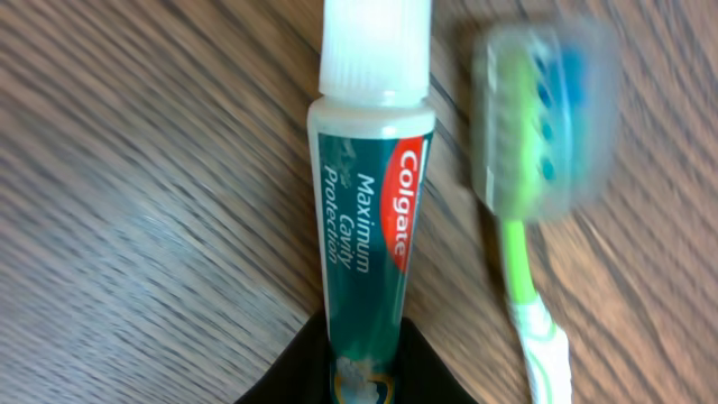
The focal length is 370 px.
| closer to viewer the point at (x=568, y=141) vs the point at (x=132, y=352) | the point at (x=568, y=141) |
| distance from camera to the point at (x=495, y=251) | 9.2 cm |
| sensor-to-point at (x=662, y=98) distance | 8.1 cm |
